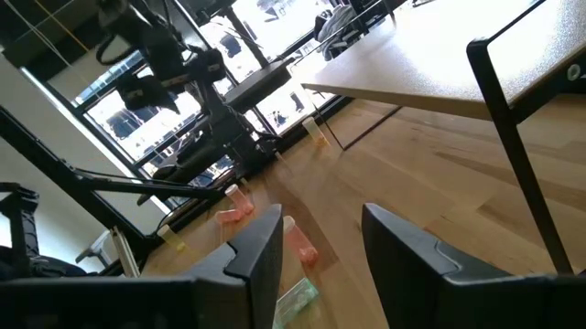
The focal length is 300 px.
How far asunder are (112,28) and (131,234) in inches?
18.67

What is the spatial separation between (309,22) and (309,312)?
11.430 feet

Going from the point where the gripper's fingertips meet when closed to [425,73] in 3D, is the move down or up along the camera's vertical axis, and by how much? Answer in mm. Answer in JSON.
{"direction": "up", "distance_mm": 88}

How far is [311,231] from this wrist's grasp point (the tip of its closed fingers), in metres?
0.313

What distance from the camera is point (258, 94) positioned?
1123 mm

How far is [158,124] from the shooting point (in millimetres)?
3461

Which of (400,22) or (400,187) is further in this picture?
(400,22)

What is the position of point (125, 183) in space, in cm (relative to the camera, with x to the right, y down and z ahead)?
(-41.7, 4.2, 70.9)

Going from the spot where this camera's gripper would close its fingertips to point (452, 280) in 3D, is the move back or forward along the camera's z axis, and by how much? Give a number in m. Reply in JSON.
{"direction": "back", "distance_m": 0.051}

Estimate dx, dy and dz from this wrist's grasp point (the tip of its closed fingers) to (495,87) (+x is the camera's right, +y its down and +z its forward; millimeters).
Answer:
(75, -53, 20)

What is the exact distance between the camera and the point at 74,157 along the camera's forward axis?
10.121 ft

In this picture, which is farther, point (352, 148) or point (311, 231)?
point (352, 148)

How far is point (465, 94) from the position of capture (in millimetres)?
162

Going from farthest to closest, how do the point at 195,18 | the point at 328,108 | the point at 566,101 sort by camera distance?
the point at 195,18
the point at 328,108
the point at 566,101

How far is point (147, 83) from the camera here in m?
0.498

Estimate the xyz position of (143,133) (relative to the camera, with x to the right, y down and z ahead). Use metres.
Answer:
(-1.797, -0.368, 3.401)

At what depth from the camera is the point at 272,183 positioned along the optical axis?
636 mm

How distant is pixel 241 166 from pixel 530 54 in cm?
67.3

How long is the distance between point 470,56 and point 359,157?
0.377 m

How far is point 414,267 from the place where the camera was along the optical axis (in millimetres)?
70

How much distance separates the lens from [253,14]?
10.754ft

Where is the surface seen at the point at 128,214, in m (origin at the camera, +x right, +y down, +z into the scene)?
(-0.480, 0.136, 0.829)

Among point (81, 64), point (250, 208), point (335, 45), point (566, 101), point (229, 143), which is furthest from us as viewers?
point (81, 64)

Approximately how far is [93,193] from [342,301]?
65.6cm

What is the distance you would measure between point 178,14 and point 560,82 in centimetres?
113.5

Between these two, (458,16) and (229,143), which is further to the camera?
(229,143)

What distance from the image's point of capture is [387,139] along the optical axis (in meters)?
0.497
